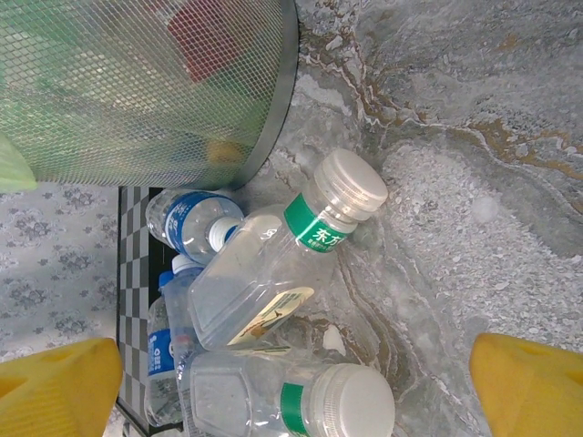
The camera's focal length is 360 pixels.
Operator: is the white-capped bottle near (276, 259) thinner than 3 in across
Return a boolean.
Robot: true
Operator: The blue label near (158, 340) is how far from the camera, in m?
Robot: 0.363 m
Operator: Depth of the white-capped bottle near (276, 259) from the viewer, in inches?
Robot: 8.3 in
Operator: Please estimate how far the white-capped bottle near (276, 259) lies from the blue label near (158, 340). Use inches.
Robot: 8.8 in
